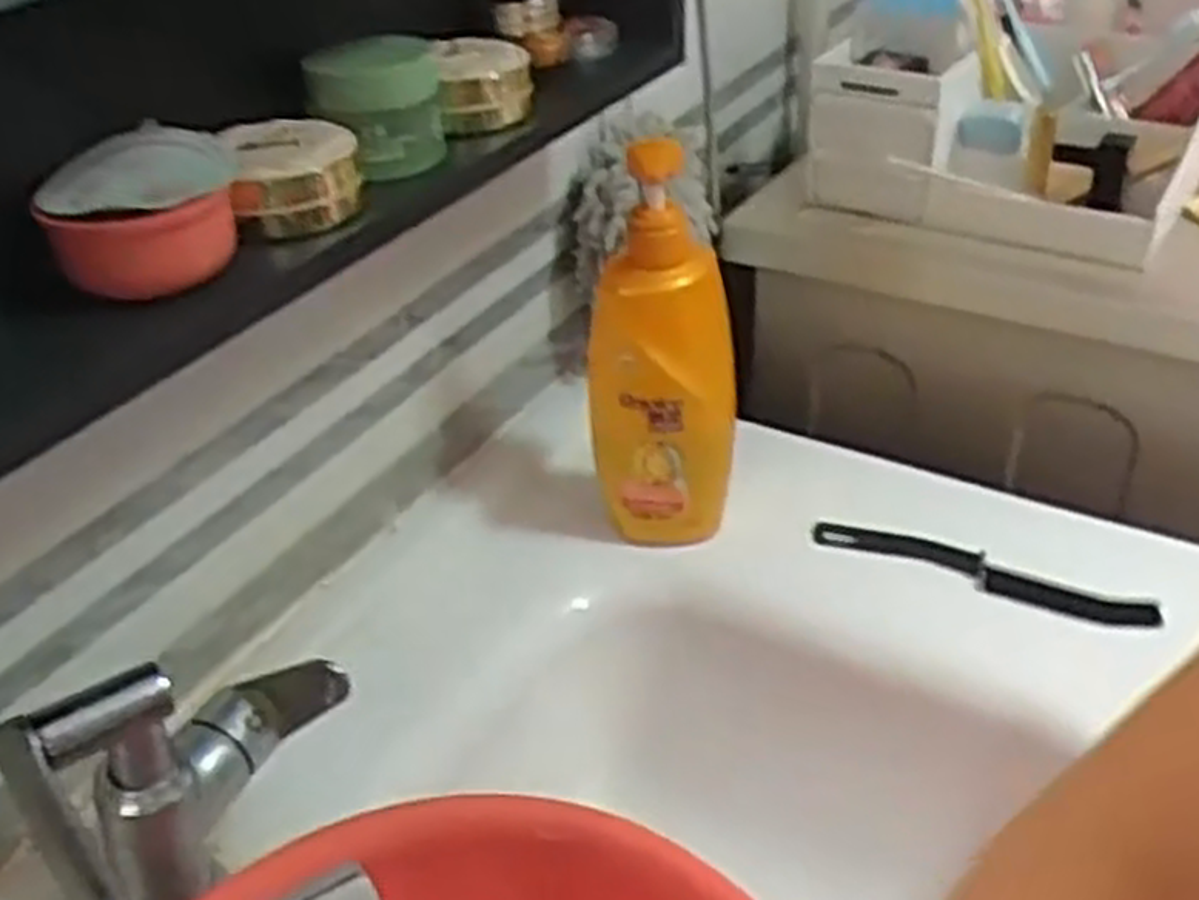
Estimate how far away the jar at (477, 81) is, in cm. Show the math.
Edges: (439, 87), (534, 87)
Real size ≈ 4.7 cm
Size in the image = 534 − 439 = 95 px
Focal length ≈ 1220 px
Depth = focal length × real size ÷ size in the image = 1220 × 4.7 ÷ 95 = 60.4 cm
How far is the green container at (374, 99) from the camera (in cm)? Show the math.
Edges: (374, 36), (374, 182)
Real size ≈ 6.8 cm
Size in the image = 182 − 36 = 146 px
Depth = focal length × real size ÷ size in the image = 1220 × 6.8 ÷ 146 = 56.8 cm
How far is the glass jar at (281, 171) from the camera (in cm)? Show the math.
Edges: (231, 184), (362, 184)
Real size ≈ 5.7 cm
Size in the image = 362 − 231 = 131 px
Depth = focal length × real size ÷ size in the image = 1220 × 5.7 ÷ 131 = 53.1 cm
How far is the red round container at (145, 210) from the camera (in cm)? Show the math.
Edges: (31, 210), (233, 210)
Real size ≈ 8.0 cm
Size in the image = 233 − 31 = 202 px
Depth = focal length × real size ÷ size in the image = 1220 × 8.0 ÷ 202 = 48.3 cm
